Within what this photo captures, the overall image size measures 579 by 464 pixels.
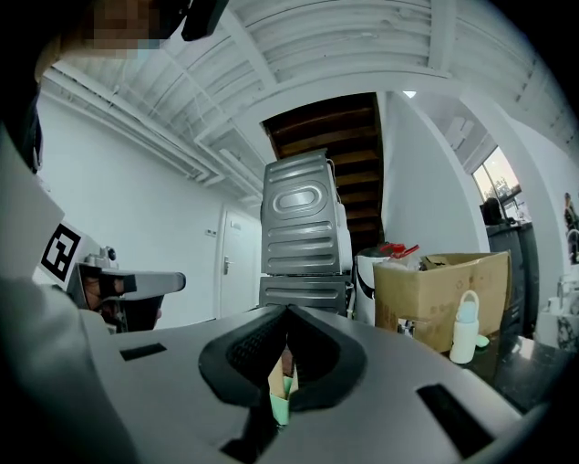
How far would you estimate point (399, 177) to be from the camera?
124.0 centimetres

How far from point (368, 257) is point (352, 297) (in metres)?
0.689

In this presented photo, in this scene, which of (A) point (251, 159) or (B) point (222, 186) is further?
(B) point (222, 186)

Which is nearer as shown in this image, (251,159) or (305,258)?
(305,258)

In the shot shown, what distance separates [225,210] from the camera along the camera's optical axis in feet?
7.828

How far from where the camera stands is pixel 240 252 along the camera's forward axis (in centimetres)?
263.8

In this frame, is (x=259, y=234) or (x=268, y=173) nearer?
(x=268, y=173)

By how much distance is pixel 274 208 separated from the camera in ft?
2.874

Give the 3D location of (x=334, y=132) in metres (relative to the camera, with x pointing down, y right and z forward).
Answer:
(-1.131, 0.507, 1.341)

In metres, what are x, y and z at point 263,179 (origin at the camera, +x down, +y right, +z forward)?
(-0.915, -0.459, 2.292)

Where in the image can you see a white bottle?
(465, 329)

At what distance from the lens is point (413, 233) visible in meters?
1.107

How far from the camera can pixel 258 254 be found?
10.491ft

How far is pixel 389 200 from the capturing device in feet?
5.400

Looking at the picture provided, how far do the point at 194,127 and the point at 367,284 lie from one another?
2628 mm

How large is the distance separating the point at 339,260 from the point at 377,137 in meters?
1.486

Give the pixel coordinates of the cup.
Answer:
(280,399)

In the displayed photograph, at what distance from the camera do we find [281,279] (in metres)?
0.751

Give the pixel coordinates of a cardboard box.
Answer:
(443,292)

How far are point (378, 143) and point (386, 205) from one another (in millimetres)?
943
